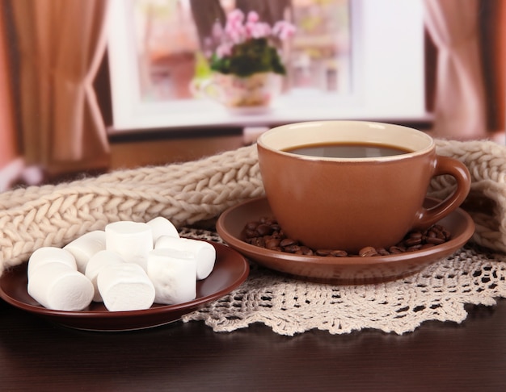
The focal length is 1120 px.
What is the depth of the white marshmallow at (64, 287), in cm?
56.2
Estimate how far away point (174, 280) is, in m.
0.567
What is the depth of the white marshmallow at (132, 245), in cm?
59.1
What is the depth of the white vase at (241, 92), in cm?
96.5
